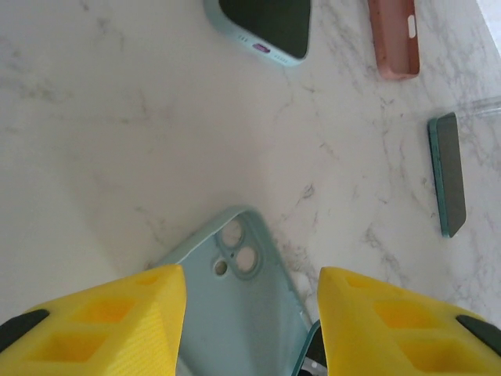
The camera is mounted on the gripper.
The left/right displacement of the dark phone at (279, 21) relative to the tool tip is 1.4 centimetres right.
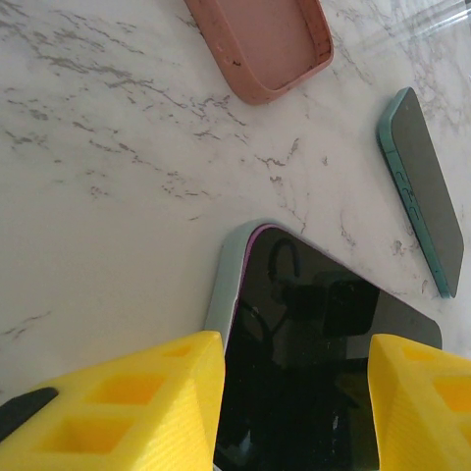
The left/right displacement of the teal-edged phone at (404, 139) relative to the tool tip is 6.5 centimetres right.
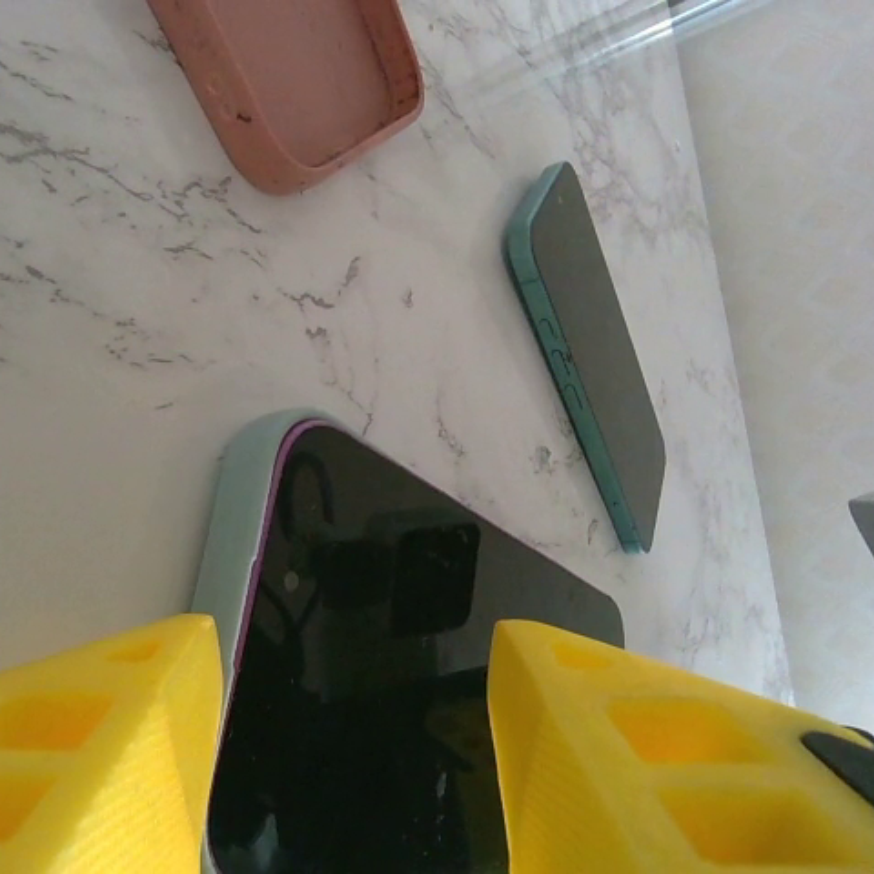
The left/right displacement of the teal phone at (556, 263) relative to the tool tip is 6.5 centimetres right.
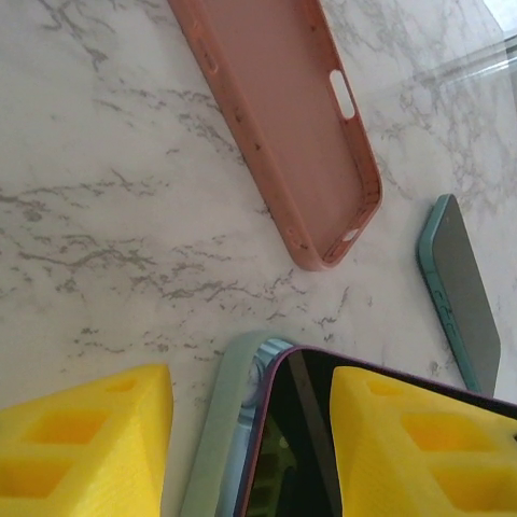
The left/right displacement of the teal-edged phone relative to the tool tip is 11.8 centimetres right.
